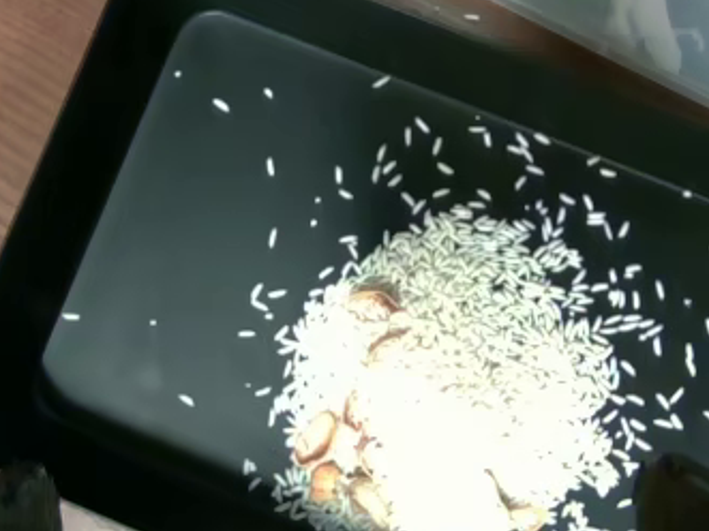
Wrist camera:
**What's the along-axis gap between the gripper tips and the black tray seen at <148, 260>?
(A) 46.1 cm
(B) 27.4 cm
(C) 9.7 cm
(D) 16.3 cm**
D

**How far left or right of the fingertips is the black tray seen at <148, 260>?
(A) 7.2 cm to the right
(B) 7.2 cm to the left**
B

